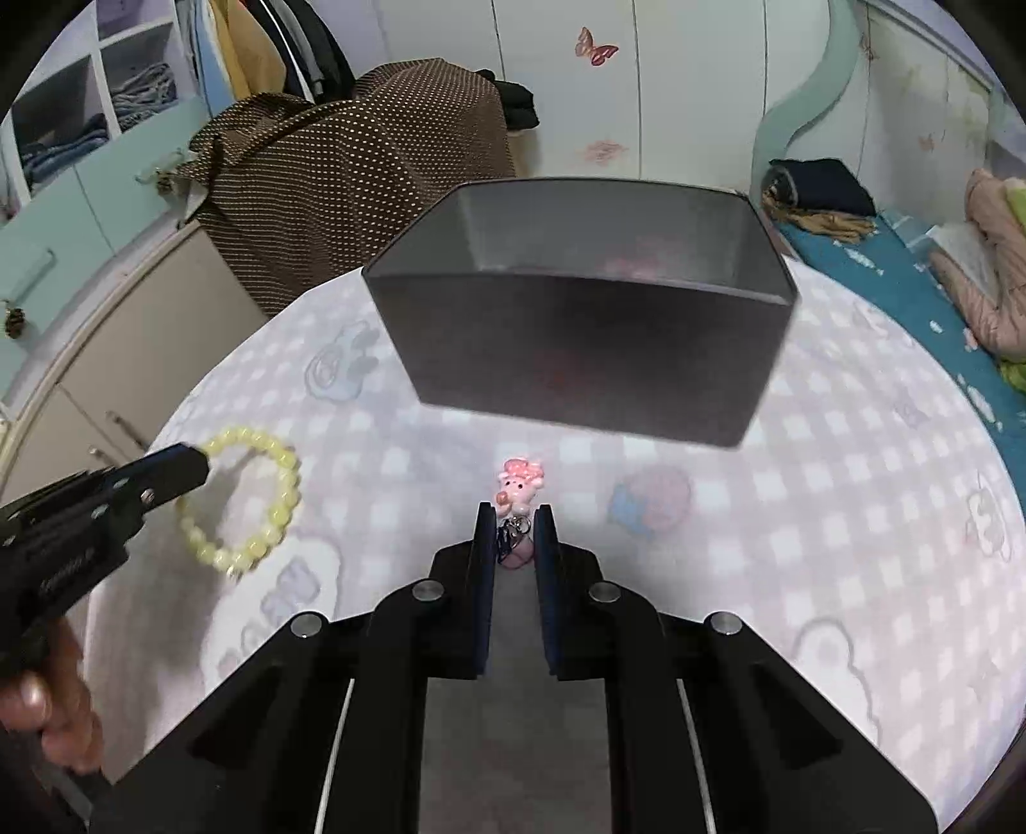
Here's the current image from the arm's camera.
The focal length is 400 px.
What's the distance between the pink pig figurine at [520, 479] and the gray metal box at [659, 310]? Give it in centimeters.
about 7.6 centimetres
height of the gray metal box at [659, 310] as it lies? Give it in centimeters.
about 6.7 centimetres
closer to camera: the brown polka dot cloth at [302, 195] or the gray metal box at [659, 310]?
the gray metal box
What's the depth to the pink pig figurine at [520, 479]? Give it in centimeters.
about 14.1 centimetres
